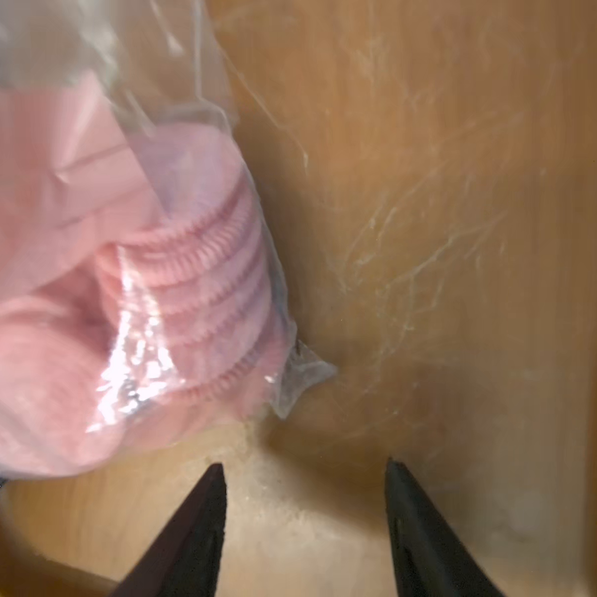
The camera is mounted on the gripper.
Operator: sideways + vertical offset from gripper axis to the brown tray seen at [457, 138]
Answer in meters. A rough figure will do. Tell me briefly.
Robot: You'd move 0.04 meters right and 0.08 meters up.
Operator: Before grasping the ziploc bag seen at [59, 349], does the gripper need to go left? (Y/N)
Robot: Y
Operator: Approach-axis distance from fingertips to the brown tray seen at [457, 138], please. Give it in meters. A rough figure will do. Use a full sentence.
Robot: The remaining forward travel before the fingers are even with the brown tray seen at [457, 138] is 0.04 meters.
